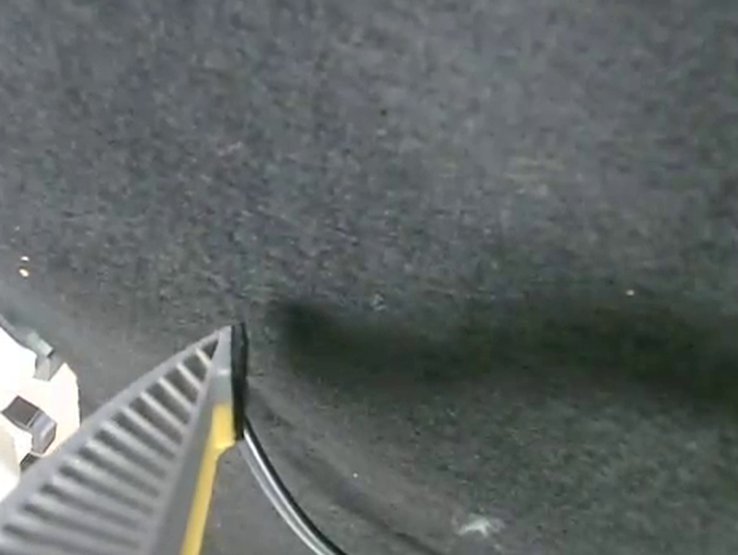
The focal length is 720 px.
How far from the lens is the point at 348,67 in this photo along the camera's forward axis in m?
0.094

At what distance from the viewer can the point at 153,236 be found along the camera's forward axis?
137 mm

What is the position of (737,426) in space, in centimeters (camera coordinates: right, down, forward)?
(5.5, 2.2, 11.7)

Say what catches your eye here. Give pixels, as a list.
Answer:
- thin black wire (314,544)

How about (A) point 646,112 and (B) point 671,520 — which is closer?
(A) point 646,112

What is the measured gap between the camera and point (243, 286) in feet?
0.451

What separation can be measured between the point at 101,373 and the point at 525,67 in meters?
0.139

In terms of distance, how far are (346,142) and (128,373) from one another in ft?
0.344

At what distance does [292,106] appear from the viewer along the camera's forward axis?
3.97 inches

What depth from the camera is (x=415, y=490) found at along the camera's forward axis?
0.165 m

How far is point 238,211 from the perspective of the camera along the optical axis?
0.124 metres

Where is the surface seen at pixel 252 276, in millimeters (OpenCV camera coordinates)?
(-22, 0, 135)

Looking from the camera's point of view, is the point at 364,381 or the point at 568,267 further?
the point at 364,381

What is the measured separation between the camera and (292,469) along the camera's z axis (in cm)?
18.0

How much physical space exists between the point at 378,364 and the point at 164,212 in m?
0.049

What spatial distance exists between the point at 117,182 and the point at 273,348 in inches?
1.79

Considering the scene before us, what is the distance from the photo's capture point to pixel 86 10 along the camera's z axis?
0.105 m

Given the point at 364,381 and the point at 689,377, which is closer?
the point at 689,377
